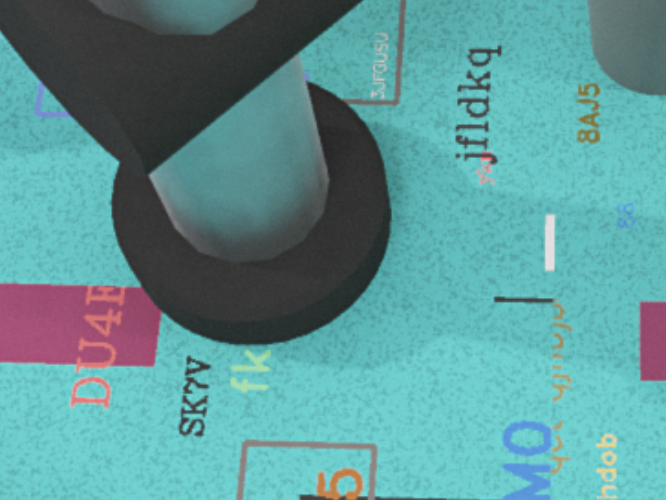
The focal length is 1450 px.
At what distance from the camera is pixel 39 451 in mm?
562

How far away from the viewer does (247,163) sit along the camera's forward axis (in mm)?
475

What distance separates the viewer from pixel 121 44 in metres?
0.382

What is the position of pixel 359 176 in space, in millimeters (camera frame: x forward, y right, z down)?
(554, 10, -28)

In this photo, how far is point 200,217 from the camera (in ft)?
1.679

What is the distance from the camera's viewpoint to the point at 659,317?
0.557 m

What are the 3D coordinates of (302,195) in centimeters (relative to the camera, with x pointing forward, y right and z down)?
(52.1, -1.1, -1.9)

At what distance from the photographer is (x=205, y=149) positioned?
46.0 centimetres

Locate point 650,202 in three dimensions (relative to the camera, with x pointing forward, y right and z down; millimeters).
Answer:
(576, 127, -19)

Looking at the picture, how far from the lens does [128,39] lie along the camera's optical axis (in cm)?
38.2

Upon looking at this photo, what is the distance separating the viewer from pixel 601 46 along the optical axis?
582mm

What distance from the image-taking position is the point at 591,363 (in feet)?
1.814
